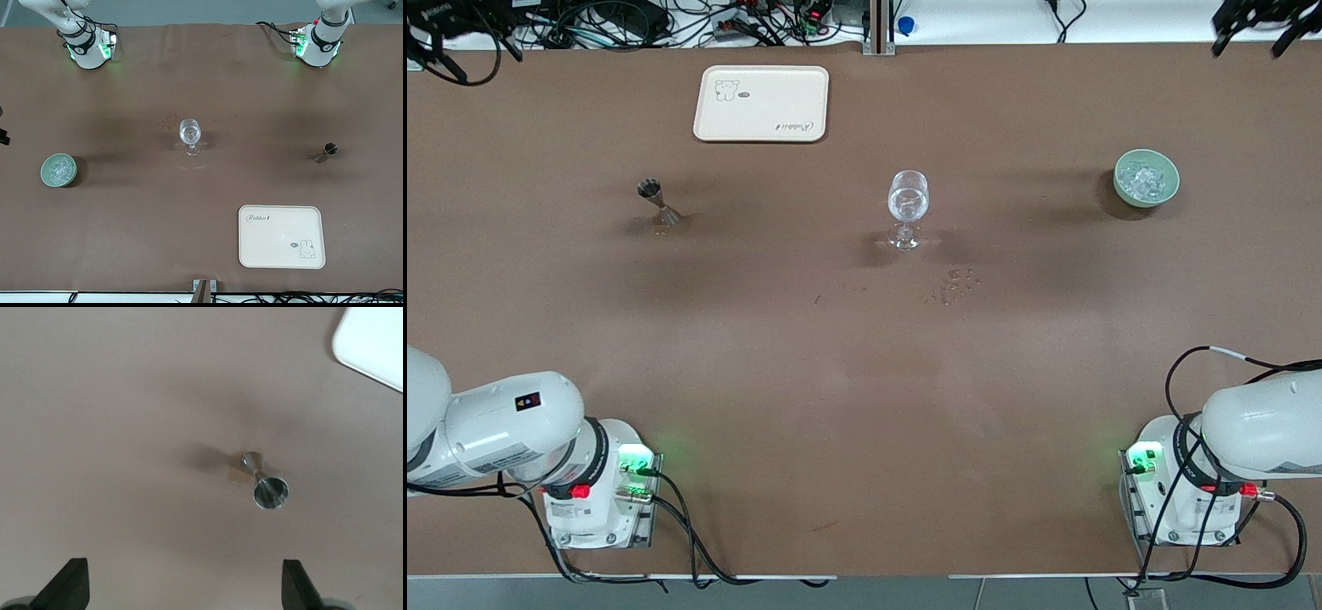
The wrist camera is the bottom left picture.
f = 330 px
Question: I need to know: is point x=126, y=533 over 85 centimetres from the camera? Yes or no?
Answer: no

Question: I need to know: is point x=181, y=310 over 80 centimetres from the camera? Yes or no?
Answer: no

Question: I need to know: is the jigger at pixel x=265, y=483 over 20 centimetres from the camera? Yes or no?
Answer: yes

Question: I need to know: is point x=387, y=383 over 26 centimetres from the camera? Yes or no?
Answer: yes

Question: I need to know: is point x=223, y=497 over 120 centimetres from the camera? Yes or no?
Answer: no

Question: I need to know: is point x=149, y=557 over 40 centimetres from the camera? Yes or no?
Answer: yes

